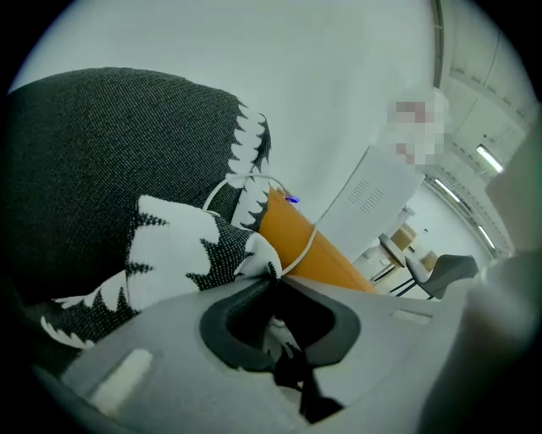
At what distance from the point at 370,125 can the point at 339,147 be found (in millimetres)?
220

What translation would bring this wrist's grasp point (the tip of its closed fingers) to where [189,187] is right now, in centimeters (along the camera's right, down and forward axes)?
(-9.3, -8.1, 0.5)

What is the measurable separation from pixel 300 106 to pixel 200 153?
227mm

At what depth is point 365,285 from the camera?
122 mm

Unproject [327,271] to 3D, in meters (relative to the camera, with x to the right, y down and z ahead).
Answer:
(0.060, 0.063, 0.128)

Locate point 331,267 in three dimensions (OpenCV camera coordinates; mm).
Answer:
(66, 60, 132)

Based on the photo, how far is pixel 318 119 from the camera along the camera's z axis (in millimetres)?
254

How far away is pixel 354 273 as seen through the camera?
13.3cm

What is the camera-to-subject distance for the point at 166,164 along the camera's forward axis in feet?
0.310

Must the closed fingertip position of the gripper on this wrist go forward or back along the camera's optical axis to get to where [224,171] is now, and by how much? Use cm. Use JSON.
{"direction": "forward", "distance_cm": 2.6}

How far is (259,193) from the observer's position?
16.7 centimetres

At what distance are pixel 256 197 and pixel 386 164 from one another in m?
0.622

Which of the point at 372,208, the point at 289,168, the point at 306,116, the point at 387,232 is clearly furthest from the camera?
the point at 387,232

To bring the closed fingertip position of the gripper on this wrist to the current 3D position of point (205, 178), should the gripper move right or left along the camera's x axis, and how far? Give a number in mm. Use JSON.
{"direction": "left", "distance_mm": 79}

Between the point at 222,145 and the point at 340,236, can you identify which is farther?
the point at 340,236

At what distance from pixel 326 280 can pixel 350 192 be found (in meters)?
0.584

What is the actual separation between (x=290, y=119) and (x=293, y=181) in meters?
0.172

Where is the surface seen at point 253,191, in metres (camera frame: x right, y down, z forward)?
(-0.025, -0.030, 0.163)

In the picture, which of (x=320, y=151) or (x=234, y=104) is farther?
(x=320, y=151)

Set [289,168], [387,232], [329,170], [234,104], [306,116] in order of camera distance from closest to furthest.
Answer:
[234,104] → [306,116] → [289,168] → [329,170] → [387,232]

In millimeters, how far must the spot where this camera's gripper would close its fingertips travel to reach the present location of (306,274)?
35

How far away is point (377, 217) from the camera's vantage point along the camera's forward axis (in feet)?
1.583

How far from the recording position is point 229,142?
0.422 feet

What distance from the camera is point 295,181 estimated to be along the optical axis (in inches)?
14.34

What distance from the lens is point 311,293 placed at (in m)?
0.073

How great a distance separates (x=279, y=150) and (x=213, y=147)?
0.179m
